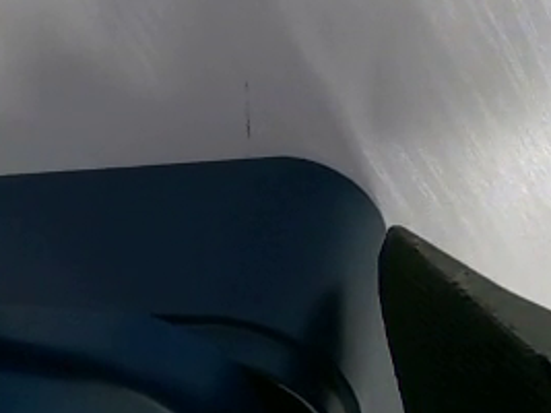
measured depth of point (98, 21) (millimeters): 168
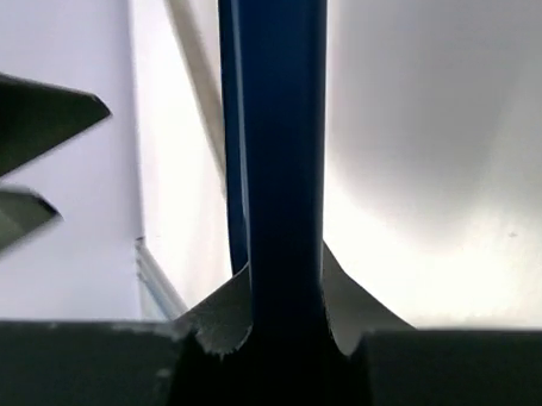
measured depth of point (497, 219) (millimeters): 211
